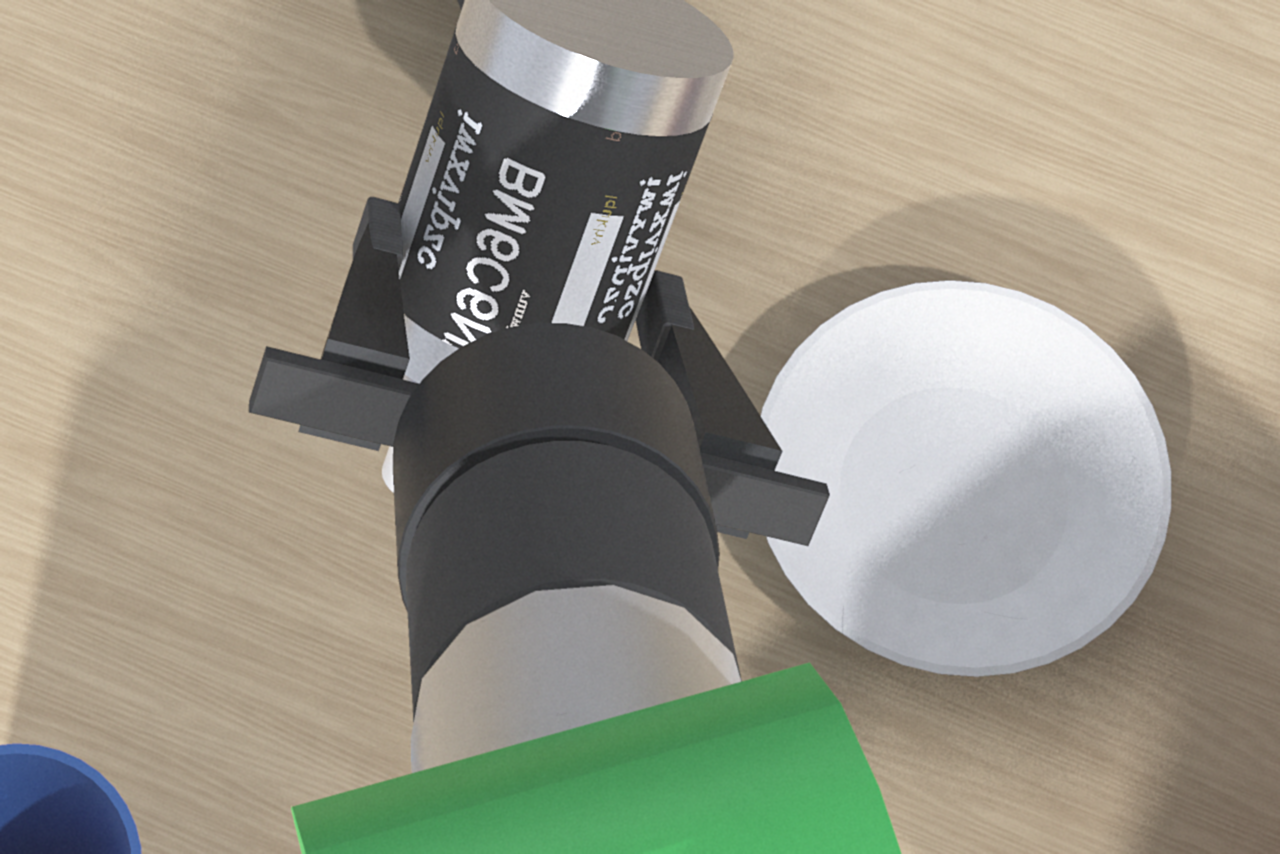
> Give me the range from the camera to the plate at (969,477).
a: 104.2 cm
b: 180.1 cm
a: 104.2 cm
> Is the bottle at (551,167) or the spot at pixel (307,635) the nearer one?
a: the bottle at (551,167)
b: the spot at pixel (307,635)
a: the bottle at (551,167)
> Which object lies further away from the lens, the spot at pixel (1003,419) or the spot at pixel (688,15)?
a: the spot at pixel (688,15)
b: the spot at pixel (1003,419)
b: the spot at pixel (1003,419)
